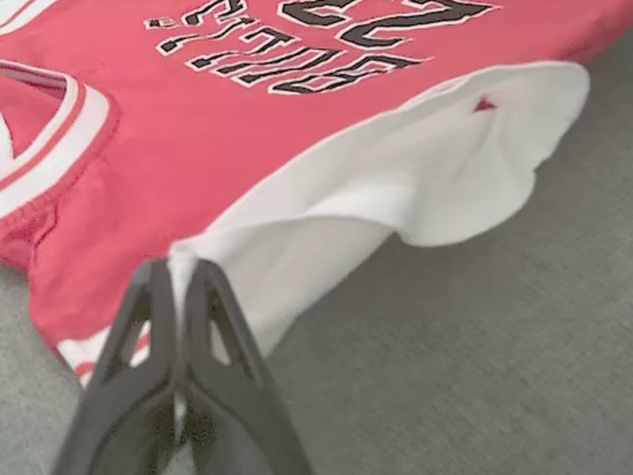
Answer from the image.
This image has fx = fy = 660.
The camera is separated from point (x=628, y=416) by 19.6 cm.
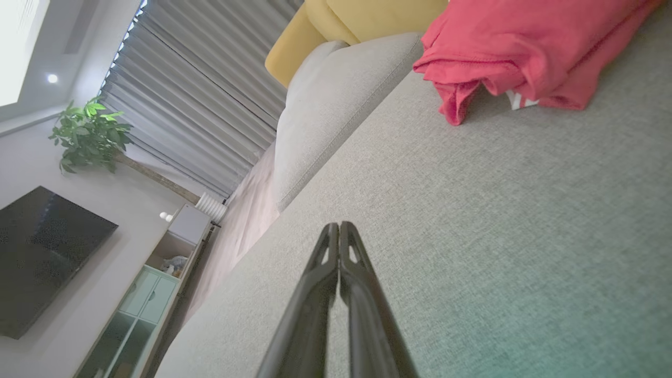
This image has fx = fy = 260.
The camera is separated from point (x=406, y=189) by 20.8 cm.
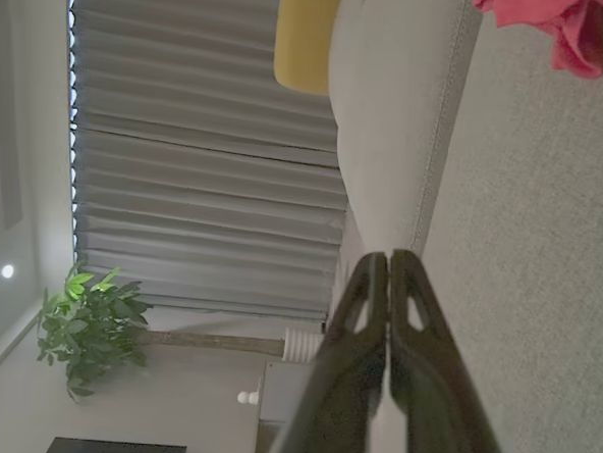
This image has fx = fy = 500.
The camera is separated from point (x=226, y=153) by 380.6 cm.
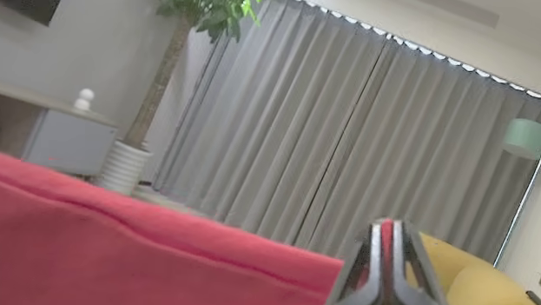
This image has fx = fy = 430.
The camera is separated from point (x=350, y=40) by 365.5 cm.
